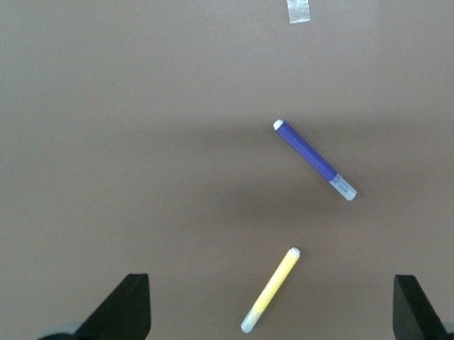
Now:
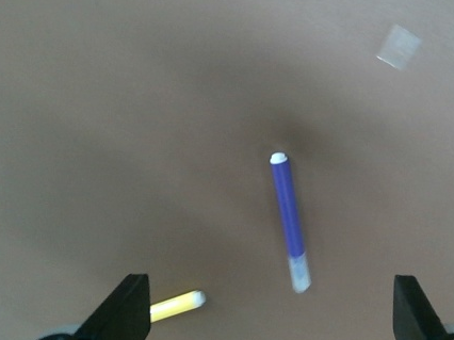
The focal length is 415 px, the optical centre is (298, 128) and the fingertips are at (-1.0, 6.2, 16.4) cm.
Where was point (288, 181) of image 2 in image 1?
[293, 133]
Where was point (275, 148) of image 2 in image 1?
[272, 120]
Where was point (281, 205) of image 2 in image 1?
[299, 151]
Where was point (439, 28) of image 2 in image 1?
out of view
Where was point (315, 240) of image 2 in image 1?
[338, 159]
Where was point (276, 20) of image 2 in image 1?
[219, 45]
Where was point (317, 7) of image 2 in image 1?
[236, 21]
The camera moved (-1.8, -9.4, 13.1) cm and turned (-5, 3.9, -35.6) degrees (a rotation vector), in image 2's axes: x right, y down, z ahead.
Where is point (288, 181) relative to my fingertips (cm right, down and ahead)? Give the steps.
In image 1: (293, 133)
Lens distortion: small
With the camera's turn undone = (293, 133) rotated by (5, -3.9, 35.6) degrees = (275, 87)
Parallax in y = 87 − 181 = -94 px
Pixels from centre = 87 − 128 = -41 px
Depth = (focal length × move down − pixels from centre × move ahead) / parallax = (415 × (-9.4) − (-41) × 13.1) / (-94) = (-3901 − (-537.1)) / (-94) = -3363.9 / (-94) = 35.8 cm
Right of the camera = (x − centre x) × depth / focal length = (288 − 298) × 35.8 / 415 = -0.9 cm
Down from the camera = (y − centre y) × depth / focal length = (181 − 128) × 35.8 / 415 = 4.6 cm
Offset = (right, down, depth) − fingertips = (-0.9, 4.6, 35.8) − (-1.0, 6.2, 16.4) = (0.1, -1.6, 19.4) cm
Would the fingertips close on that exact spot? no
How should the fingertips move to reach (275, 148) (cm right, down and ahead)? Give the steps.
In image 1: (272, 120)
Lens distortion: small
With the camera's turn undone = (272, 120) rotated by (5, -3.9, 35.6) degrees = (266, 63)
Parallax in y = 63 − 148 = -85 px
Pixels from centre = 63 − 128 = -65 px
Depth = (focal length × move down − pixels from centre × move ahead) / parallax = (415 × (-9.4) − (-65) × 13.1) / (-85) = (-3901 − (-851.5)) / (-85) = -3049.5 / (-85) = 35.9 cm
Right of the camera = (x − centre x) × depth / focal length = (275 − 298) × 35.9 / 415 = -2.0 cm
Down from the camera = (y − centre y) × depth / focal length = (148 − 128) × 35.9 / 415 = 1.7 cm
Offset = (right, down, depth) − fingertips = (-2.0, 1.7, 35.9) − (-1.0, 6.2, 16.4) = (-1.0, -4.5, 19.5) cm
Would the fingertips close on that exact spot? no
